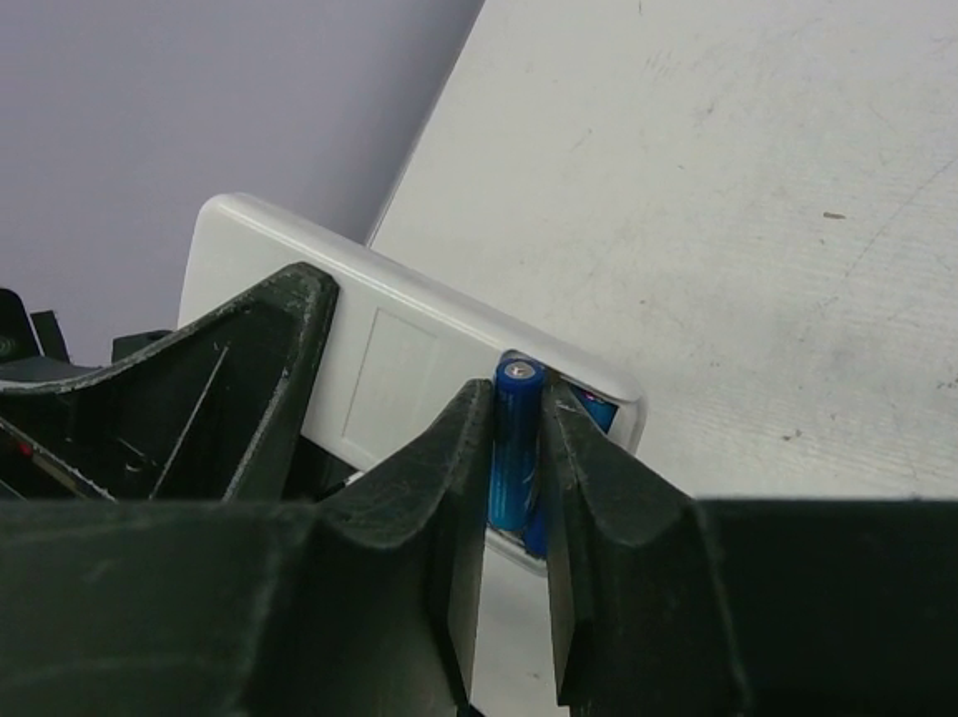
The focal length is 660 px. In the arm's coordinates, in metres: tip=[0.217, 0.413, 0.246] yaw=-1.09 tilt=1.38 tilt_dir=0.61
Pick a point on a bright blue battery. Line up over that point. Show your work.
Bright blue battery: pixel (518, 377)
Where the gripper would land: (790, 531)
Error right in the image ~ 0.008 m, after correcting for the viewing angle (in raw pixels, the point is left of the landing spot)
Error up in the image ~ 0.000 m
Image right, in the arm's axes = (cos(yaw), sin(yaw)) = (cos(-1.09), sin(-1.09)) = (0.462, -0.887)
Image up, in the arm's axes = (-sin(yaw), cos(yaw)) = (0.887, 0.462)
Move = error right * image right + error up * image up = 0.008 * (0.462, -0.887) + 0.000 * (0.887, 0.462) = (0.004, -0.007) m
Goal = tip + move = (0.217, 0.413) + (0.004, -0.007) = (0.221, 0.406) m
Distance to move = sqrt(0.004**2 + (-0.007)**2) = 0.008 m
Already lined up (within 0.02 m)? 0.008 < 0.02, so yes
